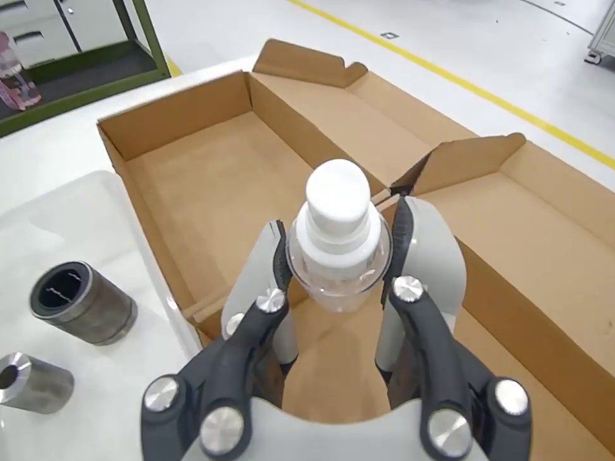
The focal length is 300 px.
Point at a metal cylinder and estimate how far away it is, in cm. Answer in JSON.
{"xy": [28, 383], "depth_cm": 20.7}
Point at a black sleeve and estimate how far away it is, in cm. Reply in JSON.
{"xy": [82, 303], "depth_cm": 22.6}
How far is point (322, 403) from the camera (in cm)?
24.2
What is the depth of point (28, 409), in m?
0.22
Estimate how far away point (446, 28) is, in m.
2.23
